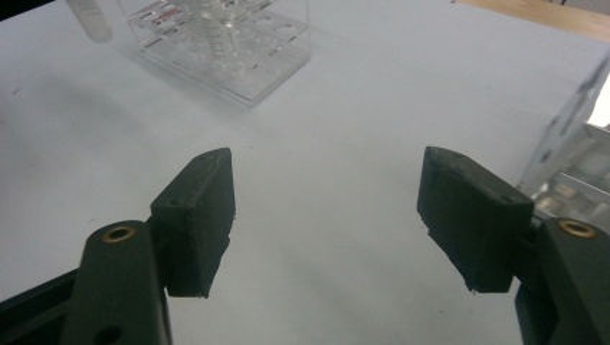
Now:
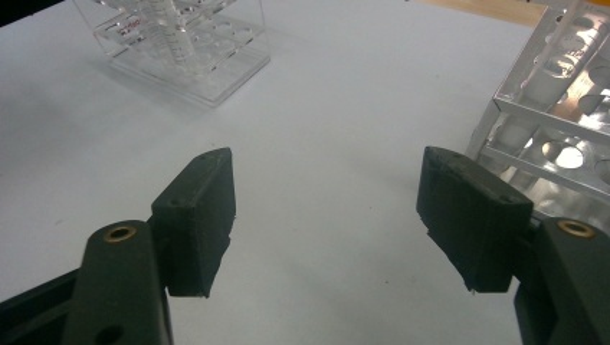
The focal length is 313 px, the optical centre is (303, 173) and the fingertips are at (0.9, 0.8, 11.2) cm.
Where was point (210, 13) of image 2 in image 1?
[257, 9]
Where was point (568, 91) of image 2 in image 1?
out of view
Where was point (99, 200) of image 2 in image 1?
[133, 199]
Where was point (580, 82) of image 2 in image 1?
out of view
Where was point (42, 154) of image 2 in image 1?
[73, 147]
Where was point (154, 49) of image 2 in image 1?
[191, 42]
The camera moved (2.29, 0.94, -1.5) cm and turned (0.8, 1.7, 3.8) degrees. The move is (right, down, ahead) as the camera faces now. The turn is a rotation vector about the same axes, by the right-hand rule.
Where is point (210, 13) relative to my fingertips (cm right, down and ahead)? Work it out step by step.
Same point in image 1: (257, 9)
Lens distortion: small
Corrected for the turn = (257, 9) rotated by (-0.8, -1.7, -3.8) degrees = (237, 17)
Shift in x = 237 - 210 = 27 px
Pixels from centre = 237 - 303 = -66 px
Depth = (focal length * move right - pixels from centre * move ahead) / shift = (313 * 2.29 - (-66) * (-1.5)) / 27 = (716.77 - 99) / 27 = 617.77 / 27 = 22.9 cm
Right of the camera = (x - centre x) * depth / focal length = (210 - 303) * 22.9 / 313 = -6.8 cm
Down from the camera = (y - centre y) * depth / focal length = (13 - 173) * 22.9 / 313 = -11.7 cm
From the fingertips = (right, down, depth) - fingertips = (-6.8, -11.7, 22.9) - (0.9, 0.8, 11.2) = (-7.7, -12.5, 11.7) cm
Between the fingers? no
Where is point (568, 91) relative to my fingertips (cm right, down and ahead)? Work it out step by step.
Same point in image 1: out of view, so can't triangulate
Depth by eye ~ 14.3 cm
Right of the camera = (x - centre x) * depth / focal length = (568 - 303) * 14.3 / 313 = 12.1 cm
Down from the camera = (y - centre y) * depth / focal length = (91 - 173) * 14.3 / 313 = -3.7 cm
From the fingertips = (right, down, depth) - fingertips = (12.1, -3.7, 14.3) - (0.9, 0.8, 11.2) = (11.2, -4.5, 3.1) cm
Between the fingers? no
